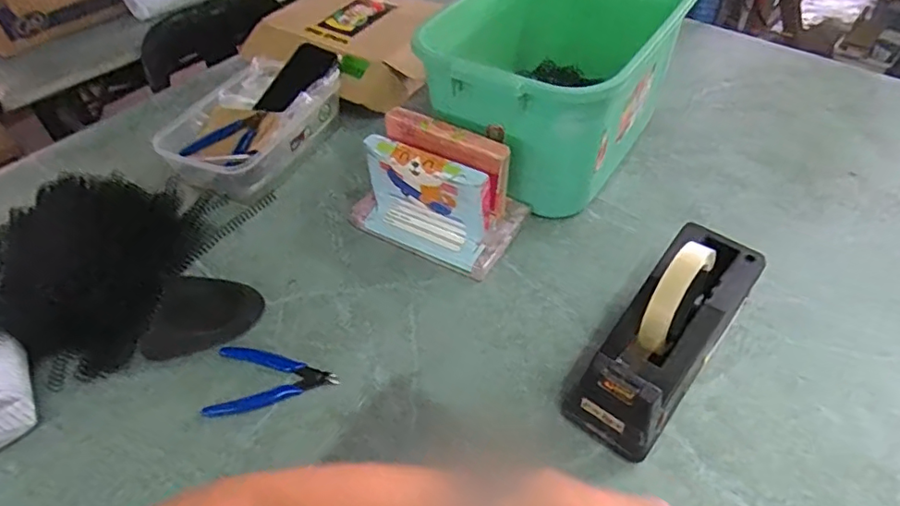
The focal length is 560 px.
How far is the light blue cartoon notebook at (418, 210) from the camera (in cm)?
61.2
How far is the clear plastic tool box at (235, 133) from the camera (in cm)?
77.2
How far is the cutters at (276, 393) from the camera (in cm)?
54.2
